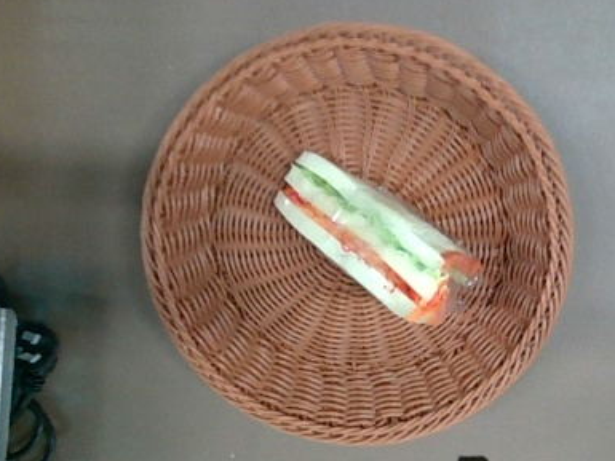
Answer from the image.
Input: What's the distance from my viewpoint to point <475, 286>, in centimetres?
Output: 45.1 centimetres.
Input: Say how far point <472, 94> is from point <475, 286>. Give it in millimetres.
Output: About 142 millimetres, straight-line.
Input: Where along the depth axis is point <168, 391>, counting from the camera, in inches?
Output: I'd say 20.5 inches.
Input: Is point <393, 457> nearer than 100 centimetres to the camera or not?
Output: Yes
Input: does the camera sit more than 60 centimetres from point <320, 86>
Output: No
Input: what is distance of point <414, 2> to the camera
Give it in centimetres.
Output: It's 43.6 centimetres away.
